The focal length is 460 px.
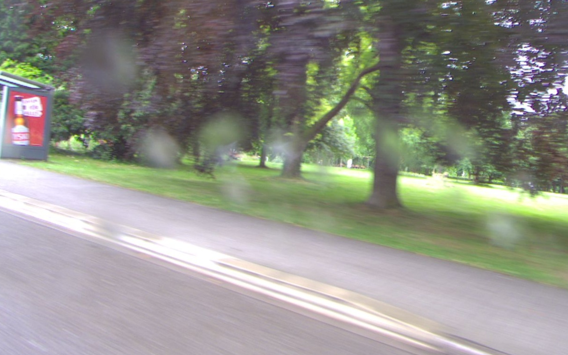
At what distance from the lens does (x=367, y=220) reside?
10.4 metres

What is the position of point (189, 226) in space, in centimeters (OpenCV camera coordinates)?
(-155, 79, 793)

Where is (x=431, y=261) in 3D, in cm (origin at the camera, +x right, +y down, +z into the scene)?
(227, 125, 687)

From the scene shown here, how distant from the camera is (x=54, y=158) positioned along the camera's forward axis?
19.9m

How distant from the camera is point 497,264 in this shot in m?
7.00

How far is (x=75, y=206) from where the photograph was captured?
898 cm

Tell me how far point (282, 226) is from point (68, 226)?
355 cm

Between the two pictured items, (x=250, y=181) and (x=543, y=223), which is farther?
(x=250, y=181)

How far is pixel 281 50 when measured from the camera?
20.1ft

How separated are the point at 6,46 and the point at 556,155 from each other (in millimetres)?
22906

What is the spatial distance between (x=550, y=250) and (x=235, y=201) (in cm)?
724

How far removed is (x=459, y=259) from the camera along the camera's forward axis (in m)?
7.27

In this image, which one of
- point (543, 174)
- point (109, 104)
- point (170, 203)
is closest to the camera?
point (170, 203)

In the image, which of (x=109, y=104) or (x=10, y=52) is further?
(x=10, y=52)

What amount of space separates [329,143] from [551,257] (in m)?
26.8

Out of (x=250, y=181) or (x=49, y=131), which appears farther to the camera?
(x=250, y=181)

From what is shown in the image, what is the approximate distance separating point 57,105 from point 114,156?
316 centimetres

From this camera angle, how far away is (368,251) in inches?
282

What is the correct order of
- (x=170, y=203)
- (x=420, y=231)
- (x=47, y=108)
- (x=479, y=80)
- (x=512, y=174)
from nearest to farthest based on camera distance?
(x=479, y=80), (x=420, y=231), (x=170, y=203), (x=512, y=174), (x=47, y=108)

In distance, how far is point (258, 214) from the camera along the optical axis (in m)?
9.96

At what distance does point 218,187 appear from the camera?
15.7 meters

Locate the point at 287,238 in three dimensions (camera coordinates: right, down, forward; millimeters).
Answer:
(77, 969, 7703)

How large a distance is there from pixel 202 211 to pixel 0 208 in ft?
11.7
